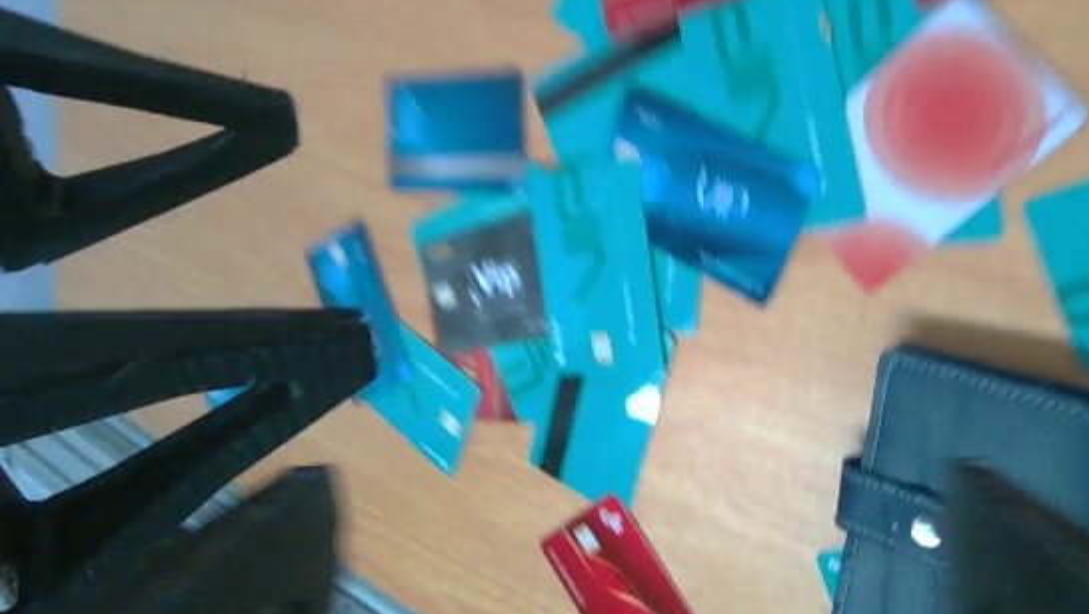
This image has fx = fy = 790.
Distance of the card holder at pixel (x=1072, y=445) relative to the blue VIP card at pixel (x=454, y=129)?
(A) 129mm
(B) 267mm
B

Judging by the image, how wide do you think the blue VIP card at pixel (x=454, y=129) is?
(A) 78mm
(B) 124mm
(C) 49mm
C

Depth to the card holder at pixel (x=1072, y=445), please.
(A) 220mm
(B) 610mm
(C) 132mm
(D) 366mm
A

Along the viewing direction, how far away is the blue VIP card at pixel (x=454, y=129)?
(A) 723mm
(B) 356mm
B

